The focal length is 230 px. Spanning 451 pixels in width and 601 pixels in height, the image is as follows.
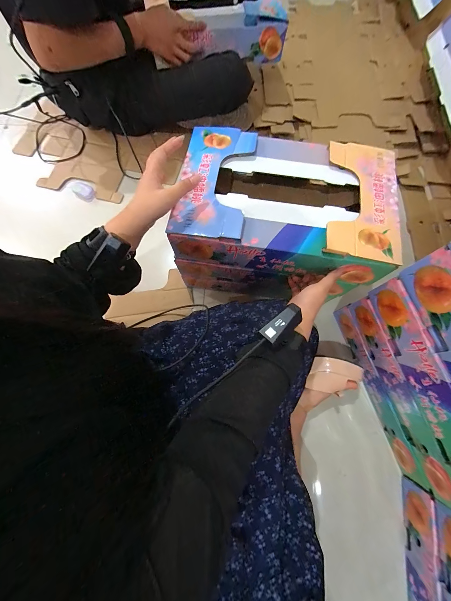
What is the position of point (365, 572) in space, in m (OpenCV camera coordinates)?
(0.305, 0.593, 0.491)

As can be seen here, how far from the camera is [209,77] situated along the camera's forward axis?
2.205ft

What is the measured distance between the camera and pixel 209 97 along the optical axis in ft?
2.398

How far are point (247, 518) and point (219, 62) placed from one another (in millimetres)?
1032

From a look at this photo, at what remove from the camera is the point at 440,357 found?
13.10 inches

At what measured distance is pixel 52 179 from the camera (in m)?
0.759

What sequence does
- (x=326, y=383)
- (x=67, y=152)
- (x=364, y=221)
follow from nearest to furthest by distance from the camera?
(x=364, y=221), (x=326, y=383), (x=67, y=152)

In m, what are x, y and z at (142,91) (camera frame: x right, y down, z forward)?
(-0.256, -0.646, 0.698)

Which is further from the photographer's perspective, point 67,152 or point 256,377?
point 67,152

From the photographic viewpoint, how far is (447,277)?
293mm

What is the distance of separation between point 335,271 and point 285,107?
760mm

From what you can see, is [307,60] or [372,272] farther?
[307,60]

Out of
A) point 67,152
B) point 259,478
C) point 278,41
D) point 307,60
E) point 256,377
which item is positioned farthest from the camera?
point 307,60

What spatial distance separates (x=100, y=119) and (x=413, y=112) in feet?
3.596

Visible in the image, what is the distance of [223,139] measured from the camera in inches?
17.08

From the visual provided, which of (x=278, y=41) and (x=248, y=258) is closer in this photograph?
(x=248, y=258)

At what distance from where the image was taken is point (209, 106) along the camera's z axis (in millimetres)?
757

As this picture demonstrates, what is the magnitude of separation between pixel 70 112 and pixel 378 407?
1.303 meters

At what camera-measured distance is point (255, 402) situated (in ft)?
0.896

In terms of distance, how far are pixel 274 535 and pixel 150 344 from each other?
0.354m

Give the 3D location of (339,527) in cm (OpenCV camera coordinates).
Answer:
(27.0, 53.5, 53.2)

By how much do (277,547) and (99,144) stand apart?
45.60 inches

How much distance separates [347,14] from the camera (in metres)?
1.003
